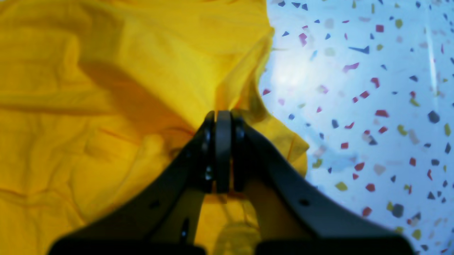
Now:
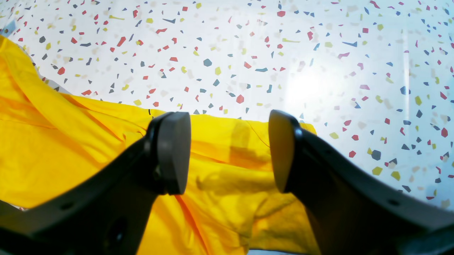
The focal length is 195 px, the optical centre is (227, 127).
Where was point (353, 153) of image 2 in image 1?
[368, 210]
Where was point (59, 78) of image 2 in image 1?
out of view
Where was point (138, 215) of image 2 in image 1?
on the gripper
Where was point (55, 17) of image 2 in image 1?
out of view
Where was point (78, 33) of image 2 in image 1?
out of view
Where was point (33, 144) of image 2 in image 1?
out of view
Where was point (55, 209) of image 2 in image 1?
on the gripper
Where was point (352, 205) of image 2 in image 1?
on the gripper
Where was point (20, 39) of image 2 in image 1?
out of view
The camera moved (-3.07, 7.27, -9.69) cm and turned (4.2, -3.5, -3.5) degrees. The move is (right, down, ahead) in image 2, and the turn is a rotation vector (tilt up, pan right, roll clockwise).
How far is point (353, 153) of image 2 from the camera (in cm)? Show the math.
In image 1: (368, 210)
Lens distortion: small
Without the rotation = (368, 210) rotated by (-4.2, 3.5, 3.5) degrees = (387, 242)
Disparity in y = 242 - 153 = 89 px
Pixels from centre = 242 - 127 = 115 px
Depth = (focal length × move down - pixels from centre × move ahead) / disparity = (195 × 7.27 - 115 × (-9.69)) / 89 = (1417.65 - (-1114.35)) / 89 = 2532 / 89 = 28.4 cm
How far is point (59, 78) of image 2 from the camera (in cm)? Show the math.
In image 1: out of view, so can't triangulate
Depth by eye ≈ 32.4 cm
